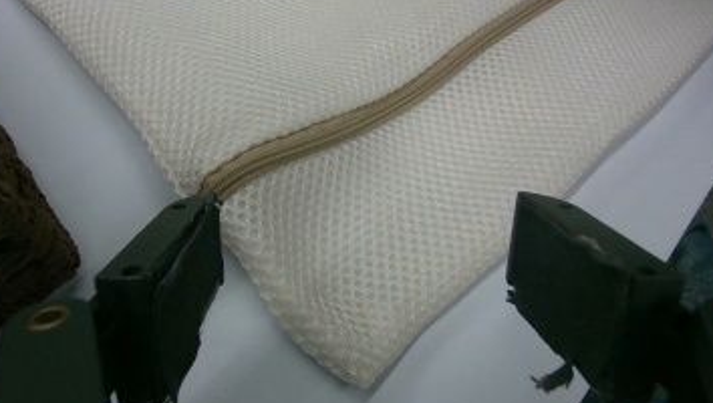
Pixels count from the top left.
Tell me how far into the scene the zip at pixel x=389, y=103 sits, measured from the camera. Use cm. About 18.7 cm.
Tell me how far into the scene the spot at pixel x=152, y=303 sits, measured from the camera. Use cm. About 6.4 cm.
Tell me how far into the scene the spot at pixel x=383, y=214 sits, measured from the camera. Use cm. About 16.0 cm.
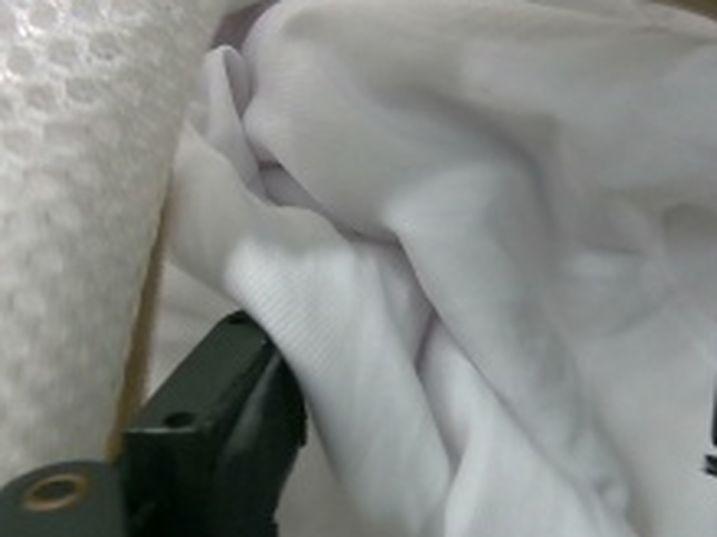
Tell me how far into the scene the spot at pixel x=1, y=90 sits, measured from the camera. Use cm. About 8.3 cm.
Tell me how far into the scene the spot at pixel x=175, y=515 sits, measured from the camera. Use cm. About 6.9 cm.
Tell me how far into the scene the spot at pixel x=152, y=492 sits, measured from the camera. Use cm. About 7.0 cm.
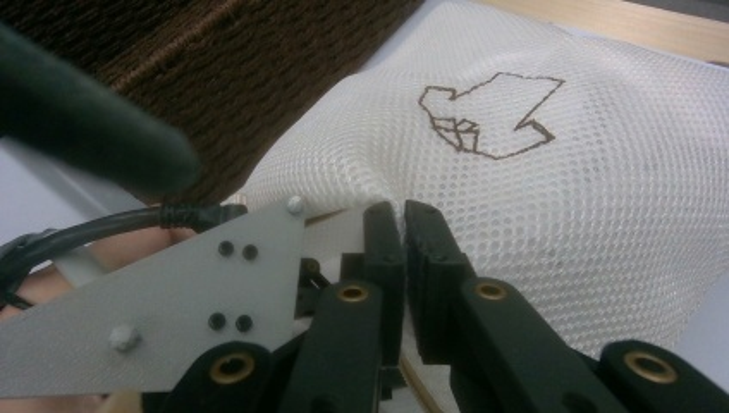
Tell me how far into the scene the spot at pixel x=214, y=293 sits, measured from the camera. Use cm. About 10.3 cm.
Tell me how far into the scene the spot at pixel x=444, y=179 sits, measured from the camera. Use cm. About 13.1 cm.
Tell me how far into the scene the spot at pixel x=141, y=289 sits, measured from the camera. Use cm. About 9.5 cm.
